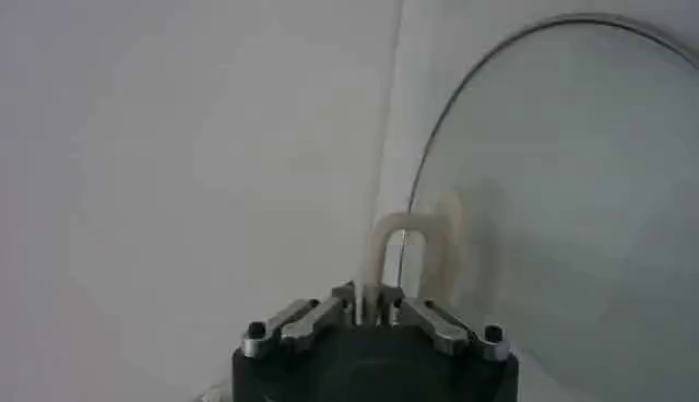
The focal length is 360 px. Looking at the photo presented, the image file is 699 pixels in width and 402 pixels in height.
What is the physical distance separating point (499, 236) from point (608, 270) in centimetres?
7.5

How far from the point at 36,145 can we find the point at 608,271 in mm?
581

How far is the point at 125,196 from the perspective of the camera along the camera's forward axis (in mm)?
469

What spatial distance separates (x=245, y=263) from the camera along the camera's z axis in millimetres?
511

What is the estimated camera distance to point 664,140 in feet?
0.385

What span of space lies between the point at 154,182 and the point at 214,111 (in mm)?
123

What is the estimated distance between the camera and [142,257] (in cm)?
49.0

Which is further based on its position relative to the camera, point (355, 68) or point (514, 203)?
point (355, 68)

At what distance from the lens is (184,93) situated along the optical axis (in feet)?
1.481

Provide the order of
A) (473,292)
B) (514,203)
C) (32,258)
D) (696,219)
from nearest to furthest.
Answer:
(696,219), (514,203), (473,292), (32,258)

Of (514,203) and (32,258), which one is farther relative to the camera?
(32,258)

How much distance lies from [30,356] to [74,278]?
0.135 metres

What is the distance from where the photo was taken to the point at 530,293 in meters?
0.180

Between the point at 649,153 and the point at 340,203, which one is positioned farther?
the point at 340,203

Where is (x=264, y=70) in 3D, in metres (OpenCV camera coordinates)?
(-0.105, -0.167, 0.458)

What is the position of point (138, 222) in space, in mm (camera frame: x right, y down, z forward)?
(-280, 28, 479)

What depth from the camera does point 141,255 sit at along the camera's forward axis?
0.489 metres

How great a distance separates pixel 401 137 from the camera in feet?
1.378

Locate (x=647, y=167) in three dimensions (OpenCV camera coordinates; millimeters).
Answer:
(103, -12, 122)

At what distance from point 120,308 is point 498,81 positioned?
0.546m

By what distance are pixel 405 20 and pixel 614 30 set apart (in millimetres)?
333

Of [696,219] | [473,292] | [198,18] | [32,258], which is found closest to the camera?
[696,219]

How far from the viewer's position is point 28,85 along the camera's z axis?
427mm
